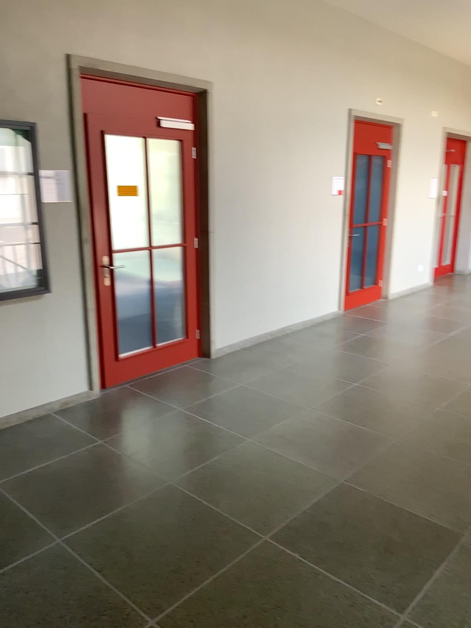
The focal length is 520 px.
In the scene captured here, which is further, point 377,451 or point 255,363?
point 255,363

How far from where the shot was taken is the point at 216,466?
10.1 feet

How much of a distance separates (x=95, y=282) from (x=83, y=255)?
23 centimetres

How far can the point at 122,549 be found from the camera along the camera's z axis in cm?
237

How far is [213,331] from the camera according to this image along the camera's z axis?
498 centimetres

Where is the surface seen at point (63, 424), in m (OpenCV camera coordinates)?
(-1.17, 0.81, 3.59)

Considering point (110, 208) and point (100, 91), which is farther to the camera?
point (110, 208)

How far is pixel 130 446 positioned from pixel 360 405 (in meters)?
1.74

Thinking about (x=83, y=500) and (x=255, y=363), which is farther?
(x=255, y=363)

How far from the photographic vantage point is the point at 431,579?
7.22 ft

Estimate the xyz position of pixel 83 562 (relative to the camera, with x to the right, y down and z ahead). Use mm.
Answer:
(-663, 1118, 2295)

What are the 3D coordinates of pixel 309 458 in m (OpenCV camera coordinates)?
(0.45, 0.92, 3.18)

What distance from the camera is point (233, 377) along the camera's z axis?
4.50 m

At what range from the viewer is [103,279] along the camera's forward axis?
157 inches

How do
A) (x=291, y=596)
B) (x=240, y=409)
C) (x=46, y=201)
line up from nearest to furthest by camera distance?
1. (x=291, y=596)
2. (x=46, y=201)
3. (x=240, y=409)

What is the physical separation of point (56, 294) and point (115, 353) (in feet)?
2.56

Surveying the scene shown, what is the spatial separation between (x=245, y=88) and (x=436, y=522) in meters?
3.89

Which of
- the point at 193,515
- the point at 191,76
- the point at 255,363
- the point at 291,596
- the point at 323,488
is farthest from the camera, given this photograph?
the point at 255,363

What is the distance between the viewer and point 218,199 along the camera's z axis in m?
4.81

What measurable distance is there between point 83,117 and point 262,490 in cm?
277

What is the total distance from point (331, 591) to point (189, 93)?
3.79 meters

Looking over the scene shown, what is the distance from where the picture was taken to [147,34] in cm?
394

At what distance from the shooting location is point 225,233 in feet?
16.2
